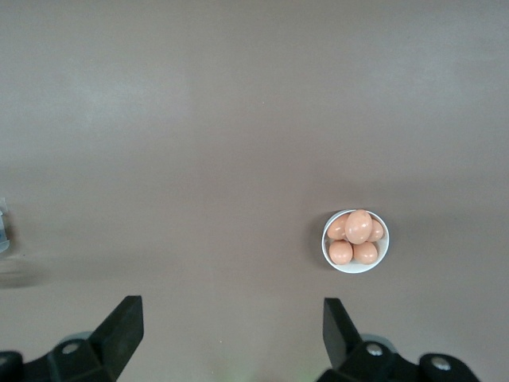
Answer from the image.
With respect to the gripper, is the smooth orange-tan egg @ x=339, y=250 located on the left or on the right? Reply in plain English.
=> Easy: right.
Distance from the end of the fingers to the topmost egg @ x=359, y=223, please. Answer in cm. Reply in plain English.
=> approx 40.9 cm
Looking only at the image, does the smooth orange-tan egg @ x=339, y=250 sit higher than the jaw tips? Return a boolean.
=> True.
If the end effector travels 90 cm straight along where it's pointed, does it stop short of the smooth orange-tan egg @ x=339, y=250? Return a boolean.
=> false
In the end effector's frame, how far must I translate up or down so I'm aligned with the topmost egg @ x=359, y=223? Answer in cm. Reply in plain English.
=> In the gripper's frame, the vertical correction needed to align with the topmost egg @ x=359, y=223 is 3.5 cm down.
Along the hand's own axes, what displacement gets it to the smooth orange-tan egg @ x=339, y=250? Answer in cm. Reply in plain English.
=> It's 16.4 cm to the right, 8.9 cm down and 38.0 cm forward.
